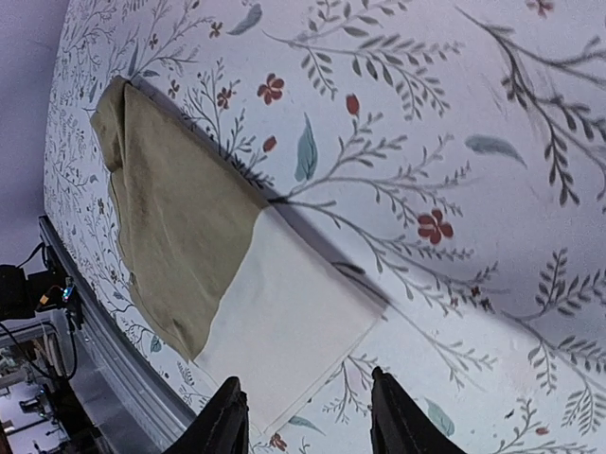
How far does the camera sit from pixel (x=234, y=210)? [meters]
Maybe 0.171 meters.
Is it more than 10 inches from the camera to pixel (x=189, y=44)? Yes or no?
no
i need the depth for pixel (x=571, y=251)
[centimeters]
Close to 9.1 centimeters.
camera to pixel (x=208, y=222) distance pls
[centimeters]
It's 18.6 centimeters away.
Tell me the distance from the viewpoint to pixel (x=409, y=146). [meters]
That's 0.122 meters.
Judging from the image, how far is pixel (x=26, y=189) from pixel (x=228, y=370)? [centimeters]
Estimated: 65.3 centimeters.
